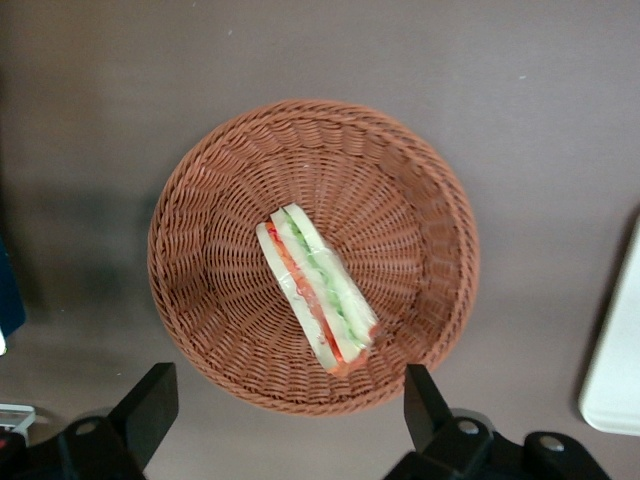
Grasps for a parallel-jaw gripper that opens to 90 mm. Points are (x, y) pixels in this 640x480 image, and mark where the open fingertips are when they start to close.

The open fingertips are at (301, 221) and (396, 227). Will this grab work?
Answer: No

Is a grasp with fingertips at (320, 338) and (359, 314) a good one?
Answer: No

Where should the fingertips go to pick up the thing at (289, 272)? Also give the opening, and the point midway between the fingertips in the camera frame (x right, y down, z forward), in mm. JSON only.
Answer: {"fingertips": [[295, 348], [380, 294]], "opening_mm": 81, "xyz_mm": [11, 60, 305]}

